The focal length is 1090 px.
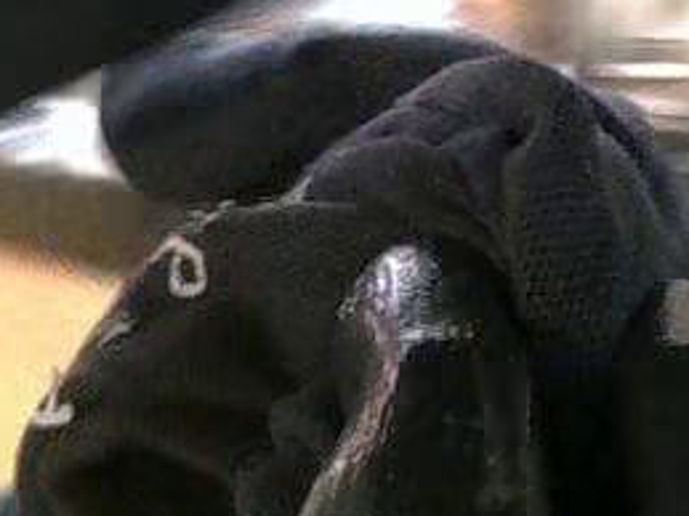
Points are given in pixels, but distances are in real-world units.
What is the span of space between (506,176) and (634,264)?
14 mm

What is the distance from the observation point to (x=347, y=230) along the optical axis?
0.104 m

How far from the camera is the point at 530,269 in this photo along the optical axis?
0.281 ft

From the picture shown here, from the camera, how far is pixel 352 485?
2.63 inches

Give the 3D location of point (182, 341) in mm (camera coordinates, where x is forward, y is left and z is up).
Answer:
(116, 17, -9)

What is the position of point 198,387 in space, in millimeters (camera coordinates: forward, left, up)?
(117, 15, -13)

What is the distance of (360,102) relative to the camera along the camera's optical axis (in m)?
0.138

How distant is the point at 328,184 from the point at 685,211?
3.5 centimetres

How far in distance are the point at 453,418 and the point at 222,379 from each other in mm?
52

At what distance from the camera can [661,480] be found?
0.065 metres

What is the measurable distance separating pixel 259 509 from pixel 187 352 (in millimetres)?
18

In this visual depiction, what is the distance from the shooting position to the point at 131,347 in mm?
119

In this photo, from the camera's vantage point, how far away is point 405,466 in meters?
0.066

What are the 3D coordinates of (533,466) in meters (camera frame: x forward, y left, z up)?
(0.065, -0.012, -0.013)

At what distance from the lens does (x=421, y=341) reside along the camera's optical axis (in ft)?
0.253

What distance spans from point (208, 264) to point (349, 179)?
0.061ft

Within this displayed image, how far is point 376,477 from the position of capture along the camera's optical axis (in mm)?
66
